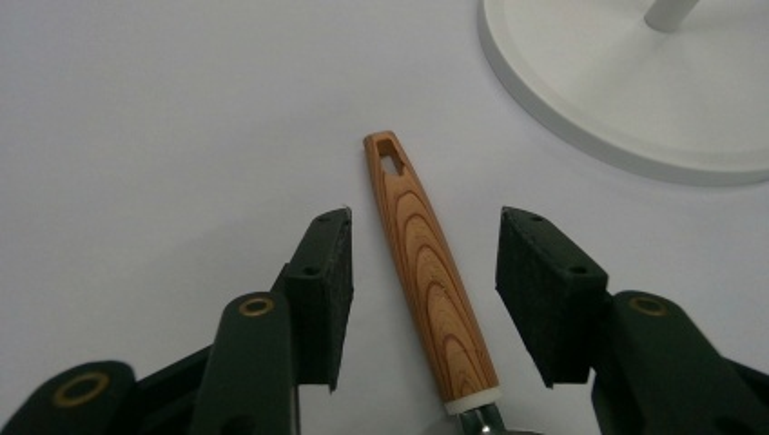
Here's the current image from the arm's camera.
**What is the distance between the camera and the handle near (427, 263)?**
14.8 centimeters

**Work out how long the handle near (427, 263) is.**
11.7 centimeters

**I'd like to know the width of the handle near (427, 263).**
2.1 centimeters

